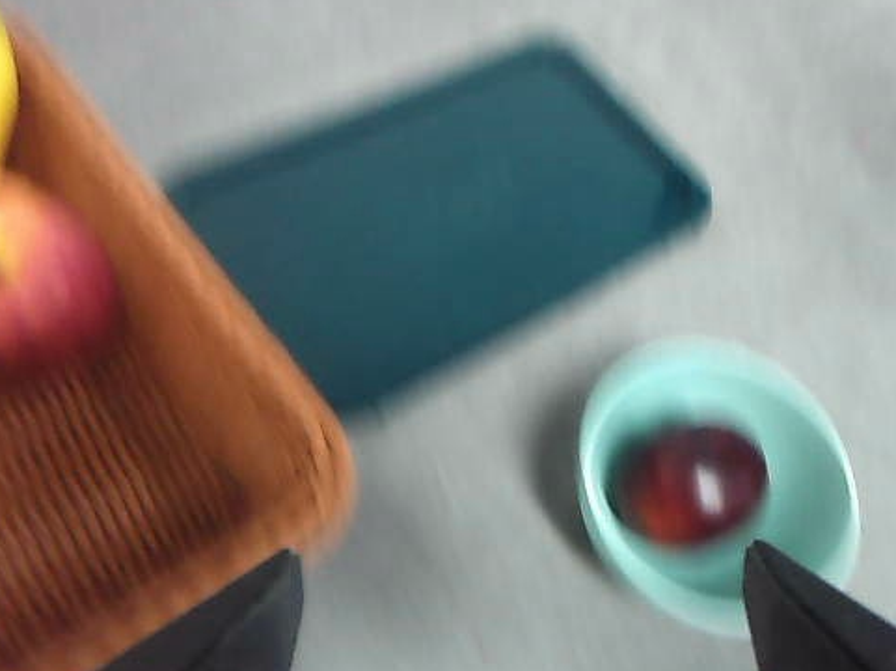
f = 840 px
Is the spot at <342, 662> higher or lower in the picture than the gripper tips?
lower
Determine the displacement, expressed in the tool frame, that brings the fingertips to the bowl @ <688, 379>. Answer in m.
right: 0.074 m, down: 0.071 m and forward: 0.259 m
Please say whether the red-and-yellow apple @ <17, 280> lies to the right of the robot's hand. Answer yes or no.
no
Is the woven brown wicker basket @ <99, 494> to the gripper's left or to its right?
left
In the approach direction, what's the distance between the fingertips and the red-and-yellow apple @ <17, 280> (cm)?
18.3 cm
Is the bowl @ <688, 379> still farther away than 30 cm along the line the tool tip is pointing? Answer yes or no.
no
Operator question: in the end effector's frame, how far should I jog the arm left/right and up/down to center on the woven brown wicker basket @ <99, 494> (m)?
left: 0.167 m and down: 0.092 m
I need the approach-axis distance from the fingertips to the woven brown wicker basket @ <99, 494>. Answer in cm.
18.8 cm
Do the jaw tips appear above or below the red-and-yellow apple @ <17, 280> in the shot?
below
